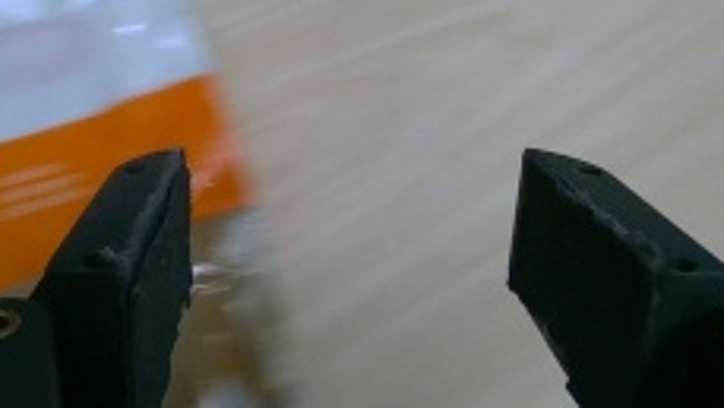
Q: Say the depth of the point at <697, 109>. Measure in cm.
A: Close to 23 cm.
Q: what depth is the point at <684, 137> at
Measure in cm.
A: 22 cm.
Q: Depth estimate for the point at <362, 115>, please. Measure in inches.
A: The point at <362, 115> sits about 8 in away.
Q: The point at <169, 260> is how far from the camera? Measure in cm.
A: That's 9 cm.
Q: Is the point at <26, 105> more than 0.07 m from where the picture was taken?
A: Yes.
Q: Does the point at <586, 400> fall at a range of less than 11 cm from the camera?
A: Yes.
